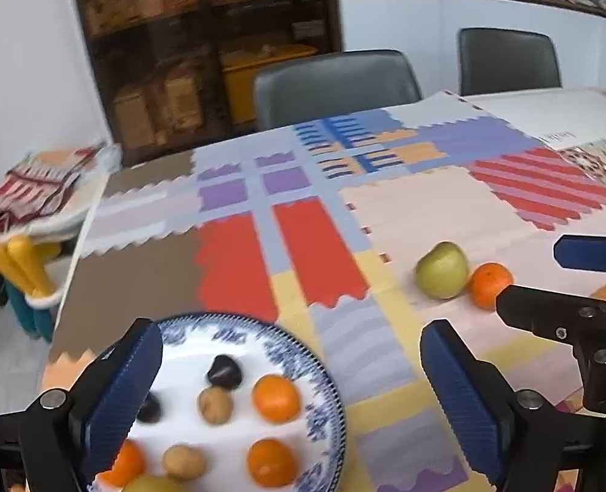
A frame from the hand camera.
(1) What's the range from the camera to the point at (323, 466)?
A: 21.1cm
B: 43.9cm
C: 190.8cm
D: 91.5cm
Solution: A: 21.1cm
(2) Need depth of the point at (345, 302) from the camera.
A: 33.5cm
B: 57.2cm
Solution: A: 33.5cm
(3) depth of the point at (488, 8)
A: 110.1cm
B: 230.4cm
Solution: A: 110.1cm
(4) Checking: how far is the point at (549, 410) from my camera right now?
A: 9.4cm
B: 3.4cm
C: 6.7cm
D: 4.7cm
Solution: C: 6.7cm
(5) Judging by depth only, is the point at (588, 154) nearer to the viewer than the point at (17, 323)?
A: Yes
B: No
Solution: A: Yes
